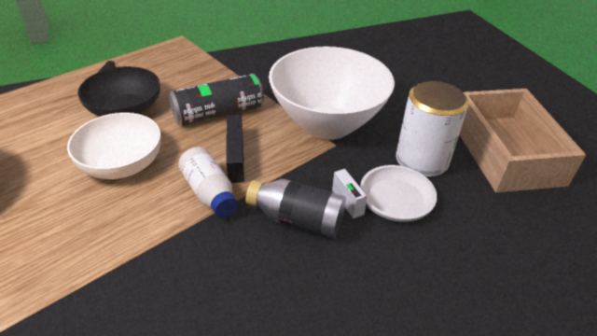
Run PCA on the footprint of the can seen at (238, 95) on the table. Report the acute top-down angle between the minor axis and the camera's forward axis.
25 deg
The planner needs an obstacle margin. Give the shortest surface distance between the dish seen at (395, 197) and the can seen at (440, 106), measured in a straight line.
0.5 centimetres
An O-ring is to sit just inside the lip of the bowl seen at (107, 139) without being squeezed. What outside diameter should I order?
11.2 centimetres
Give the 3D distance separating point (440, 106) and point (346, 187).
15.1 centimetres
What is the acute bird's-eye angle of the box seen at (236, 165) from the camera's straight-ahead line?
7 deg
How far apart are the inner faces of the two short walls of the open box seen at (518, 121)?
13.9 centimetres
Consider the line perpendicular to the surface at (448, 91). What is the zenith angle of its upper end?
0 deg
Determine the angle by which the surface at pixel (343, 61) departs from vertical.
23 deg
